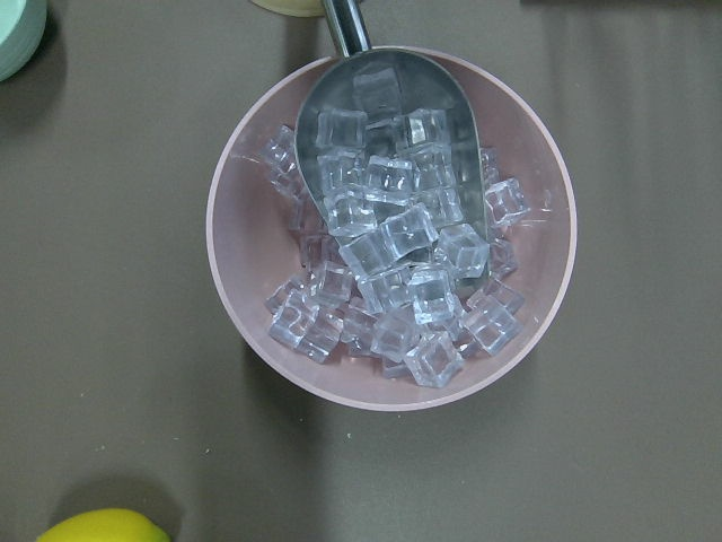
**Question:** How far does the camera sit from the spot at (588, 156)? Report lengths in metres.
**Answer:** 0.385 metres.

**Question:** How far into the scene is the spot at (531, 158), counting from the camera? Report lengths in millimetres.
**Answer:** 311 millimetres.

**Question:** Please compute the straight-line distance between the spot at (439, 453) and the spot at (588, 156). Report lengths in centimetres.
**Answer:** 24.1 centimetres.

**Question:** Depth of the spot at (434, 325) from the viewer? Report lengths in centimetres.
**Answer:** 29.0 centimetres.

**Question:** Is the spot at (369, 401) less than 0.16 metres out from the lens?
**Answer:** No.

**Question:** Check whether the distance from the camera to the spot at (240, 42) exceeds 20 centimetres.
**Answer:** Yes.

